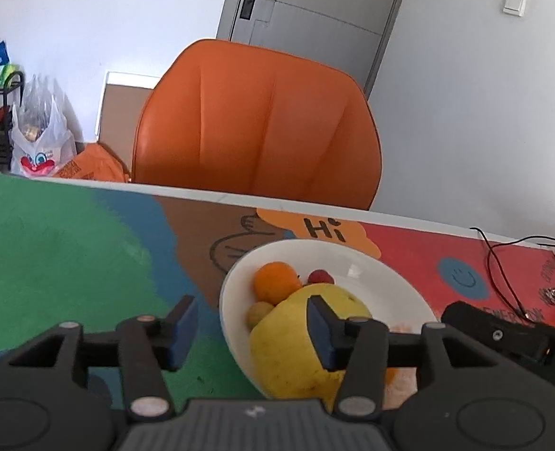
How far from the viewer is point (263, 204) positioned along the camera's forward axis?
46.3cm

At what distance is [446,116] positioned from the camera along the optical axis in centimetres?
124.8

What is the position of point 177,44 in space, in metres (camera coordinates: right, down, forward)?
(-0.474, -0.883, 1.509)

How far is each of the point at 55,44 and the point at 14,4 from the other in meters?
0.351

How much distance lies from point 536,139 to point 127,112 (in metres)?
1.696

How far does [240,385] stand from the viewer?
245 mm

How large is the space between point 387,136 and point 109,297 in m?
1.623

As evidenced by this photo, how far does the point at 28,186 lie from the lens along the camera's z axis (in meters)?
0.348

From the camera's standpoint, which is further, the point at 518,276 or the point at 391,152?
the point at 391,152

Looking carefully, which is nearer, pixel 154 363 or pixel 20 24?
pixel 154 363

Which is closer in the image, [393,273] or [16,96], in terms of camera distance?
[393,273]

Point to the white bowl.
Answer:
(391, 278)

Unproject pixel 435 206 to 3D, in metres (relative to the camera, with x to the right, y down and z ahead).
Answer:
(0.623, -0.072, 1.287)

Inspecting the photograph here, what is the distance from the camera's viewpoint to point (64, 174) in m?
1.408

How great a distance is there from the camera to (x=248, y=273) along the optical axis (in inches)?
11.77

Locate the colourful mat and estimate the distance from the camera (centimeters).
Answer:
(44,245), 28.9 centimeters

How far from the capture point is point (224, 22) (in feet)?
4.882

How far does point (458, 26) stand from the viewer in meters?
1.148

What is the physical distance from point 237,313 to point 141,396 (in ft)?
0.674
